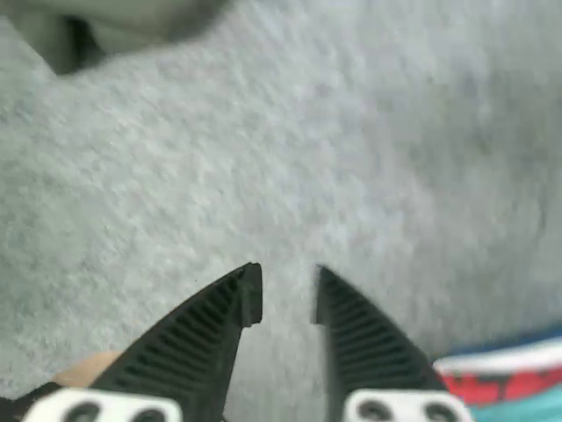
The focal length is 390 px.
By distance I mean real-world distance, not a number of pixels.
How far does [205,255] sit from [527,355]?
7.75 inches

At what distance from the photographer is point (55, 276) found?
0.760ft

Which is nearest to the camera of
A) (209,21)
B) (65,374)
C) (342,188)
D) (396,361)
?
(396,361)

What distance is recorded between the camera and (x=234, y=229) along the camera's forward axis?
0.22 metres

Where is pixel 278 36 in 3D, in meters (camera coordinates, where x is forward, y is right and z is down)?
(0.180, -0.005, -0.079)

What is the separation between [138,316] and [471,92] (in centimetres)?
22.2

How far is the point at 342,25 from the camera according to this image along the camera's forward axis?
17.8 centimetres

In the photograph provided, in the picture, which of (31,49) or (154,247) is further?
(154,247)

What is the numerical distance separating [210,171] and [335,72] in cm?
8.0

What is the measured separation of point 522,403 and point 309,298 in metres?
0.13

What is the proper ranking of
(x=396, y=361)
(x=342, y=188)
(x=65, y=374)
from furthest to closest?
(x=65, y=374), (x=342, y=188), (x=396, y=361)

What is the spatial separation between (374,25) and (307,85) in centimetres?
3.9

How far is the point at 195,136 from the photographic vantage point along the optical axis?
19.9 cm

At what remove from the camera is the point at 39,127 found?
198 millimetres

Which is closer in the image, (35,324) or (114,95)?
(114,95)

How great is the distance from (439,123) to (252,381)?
19.0 cm

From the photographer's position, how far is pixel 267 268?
0.754 ft

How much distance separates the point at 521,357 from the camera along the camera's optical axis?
0.764ft

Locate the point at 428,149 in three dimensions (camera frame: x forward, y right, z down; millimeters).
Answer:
(200, 70, -31)

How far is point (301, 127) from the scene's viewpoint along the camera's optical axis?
0.20 meters

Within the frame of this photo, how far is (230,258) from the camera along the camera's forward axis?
0.746 feet

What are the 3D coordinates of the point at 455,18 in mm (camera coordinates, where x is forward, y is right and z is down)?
(177, 74, -86)

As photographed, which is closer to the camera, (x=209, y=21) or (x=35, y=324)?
(x=209, y=21)
